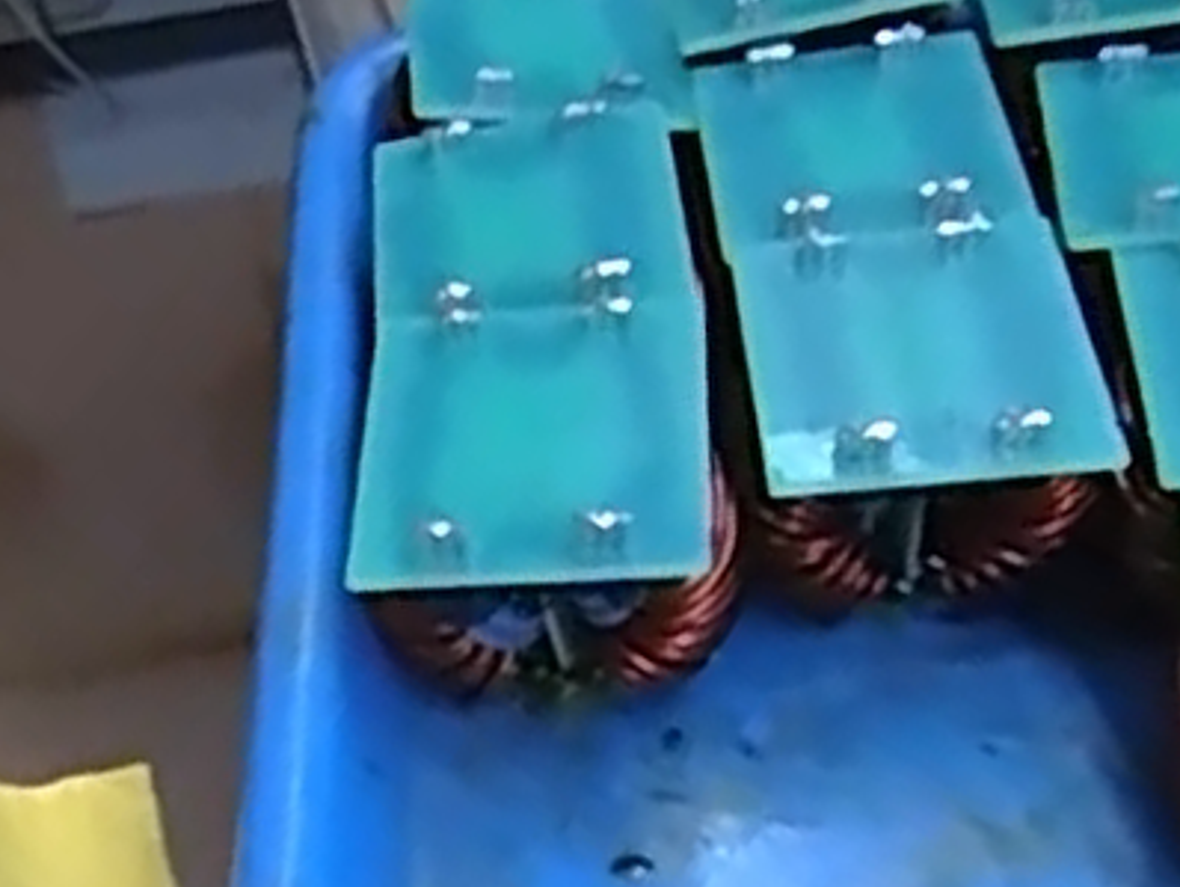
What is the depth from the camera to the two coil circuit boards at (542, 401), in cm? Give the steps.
Edge pixels: (546, 113), (546, 692)
Actual span across the line of sight ~ 8.3 cm
Span in the image = 692 - 113 = 579 px
Focal length ~ 2000 px
Distance = focal length * actual span / span in the image = 2000 * 8.3 / 579 = 28.7 cm
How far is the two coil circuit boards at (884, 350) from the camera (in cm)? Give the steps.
Edge pixels: (863, 43), (959, 596)
Actual span across the line of sight ~ 8.4 cm
Span in the image = sqrt((959 - 863)**2 + (596 - 43)**2) = 561 px
Distance = focal length * actual span / span in the image = 2000 * 8.4 / 561 = 29.9 cm
